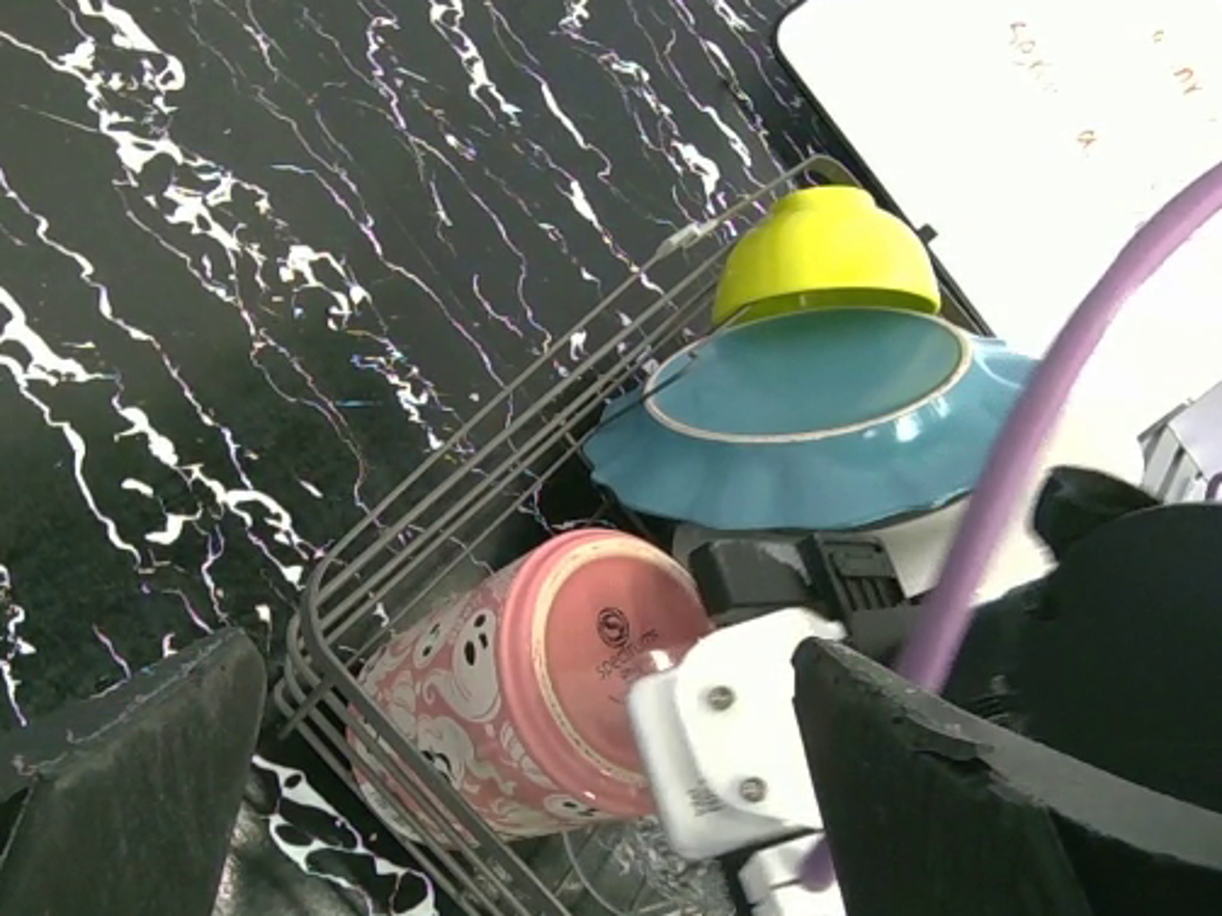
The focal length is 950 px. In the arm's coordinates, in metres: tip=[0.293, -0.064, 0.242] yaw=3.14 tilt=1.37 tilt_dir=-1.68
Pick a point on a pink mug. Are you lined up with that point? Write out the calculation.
Pink mug: pixel (506, 686)
Going straight down, the gripper lands at: (216, 854)
Offset right in the image ≈ 0.047 m
Offset up in the image ≈ 0.033 m
Image right, in the arm's axes = (cos(yaw), sin(yaw)) = (cos(3.14), sin(3.14)) = (-1.000, 0.002)
Image up, in the arm's axes = (-sin(yaw), cos(yaw)) = (-0.002, -1.000)
Move = offset right × image right + offset up × image up = 0.047 × (-1.000, 0.002) + 0.033 × (-0.002, -1.000) = (-0.047, -0.033) m
New position = tip + move = (0.293, -0.064) + (-0.047, -0.033) = (0.246, -0.097) m
Length of the move = √((-0.047)² + (-0.033)²) = 0.057 m
Lined up (within 0.02 m)? 0.057 ≥ 0.02, so no
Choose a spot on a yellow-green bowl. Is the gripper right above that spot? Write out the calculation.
Yellow-green bowl: pixel (824, 249)
Going straight down, the gripper lands at: (216, 854)
Offset right in the image ≈ 0.208 m
Offset up in the image ≈ 0.273 m
Image right, in the arm's axes = (cos(yaw), sin(yaw)) = (cos(3.14), sin(3.14)) = (-1.000, 0.002)
Image up, in the arm's axes = (-sin(yaw), cos(yaw)) = (-0.002, -1.000)
Move = offset right × image right + offset up × image up = 0.208 × (-1.000, 0.002) + 0.273 × (-0.002, -1.000) = (-0.209, -0.273) m
New position = tip + move = (0.293, -0.064) + (-0.209, -0.273) = (0.084, -0.337) m
Length of the move = √((-0.209)² + (-0.273)²) = 0.344 m
Lined up (within 0.02 m)? 0.344 ≥ 0.02, so no
